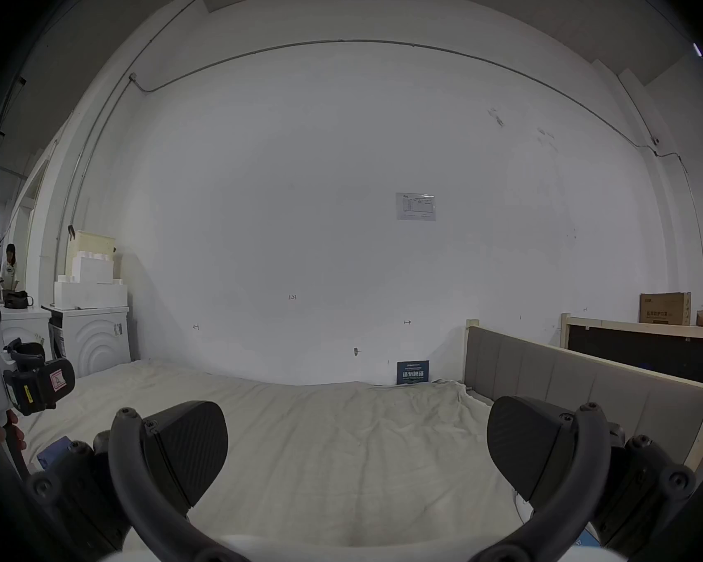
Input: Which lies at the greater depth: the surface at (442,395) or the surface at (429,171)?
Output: the surface at (429,171)
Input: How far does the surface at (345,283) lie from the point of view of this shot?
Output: 4 feet
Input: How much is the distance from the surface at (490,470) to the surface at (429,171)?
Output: 5 feet
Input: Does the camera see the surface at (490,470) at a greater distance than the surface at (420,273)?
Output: no
